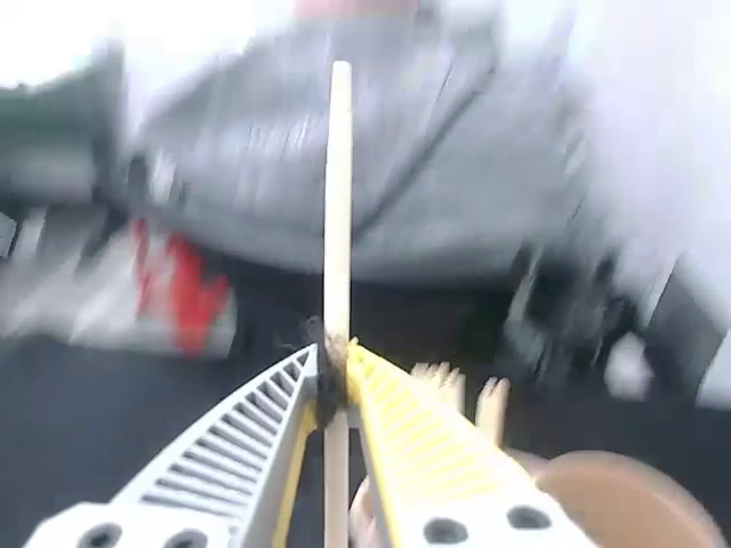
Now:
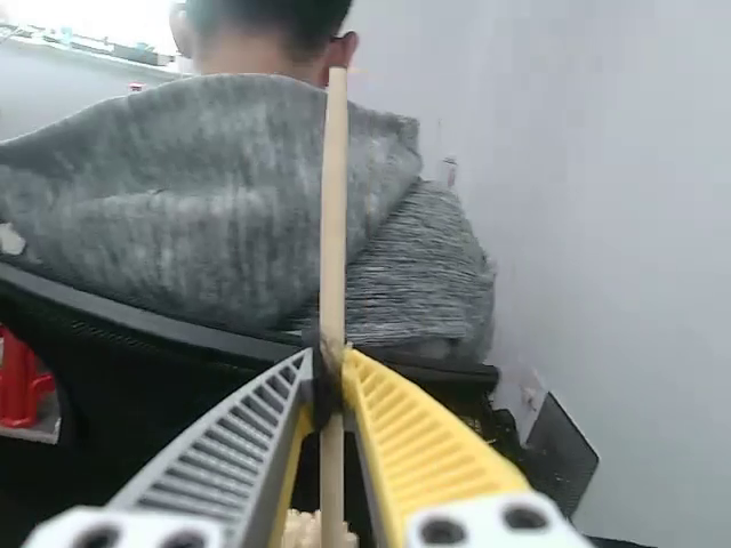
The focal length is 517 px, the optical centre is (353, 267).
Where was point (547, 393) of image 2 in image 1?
[676, 260]
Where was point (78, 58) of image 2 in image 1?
out of view
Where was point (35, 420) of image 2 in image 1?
[208, 321]
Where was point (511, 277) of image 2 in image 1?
[635, 143]
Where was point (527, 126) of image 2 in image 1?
out of view
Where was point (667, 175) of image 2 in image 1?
out of view
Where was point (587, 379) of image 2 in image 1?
[719, 243]
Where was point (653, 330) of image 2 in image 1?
out of view
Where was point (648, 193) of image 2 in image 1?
out of view
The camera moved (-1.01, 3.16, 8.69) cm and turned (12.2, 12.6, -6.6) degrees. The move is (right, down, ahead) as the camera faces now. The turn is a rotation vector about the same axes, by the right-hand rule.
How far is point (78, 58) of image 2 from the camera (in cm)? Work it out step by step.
Match in image 1: out of view, so can't triangulate
Depth ≈ 193.5 cm
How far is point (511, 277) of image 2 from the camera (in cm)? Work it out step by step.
Match in image 1: (635, 143)
Lens distortion: small
Without the rotation = (635, 143) rotated by (-12.2, -12.6, 6.6) degrees = (502, 285)
Parallax in x = 502 - 511 = -9 px, too small to triangulate
Depth ≈ 183.7 cm
